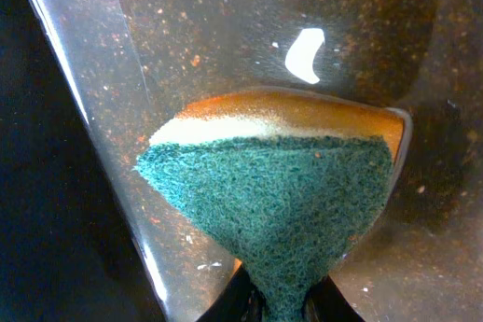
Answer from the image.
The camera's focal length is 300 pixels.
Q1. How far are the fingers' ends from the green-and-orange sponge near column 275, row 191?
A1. approx 4.0 cm

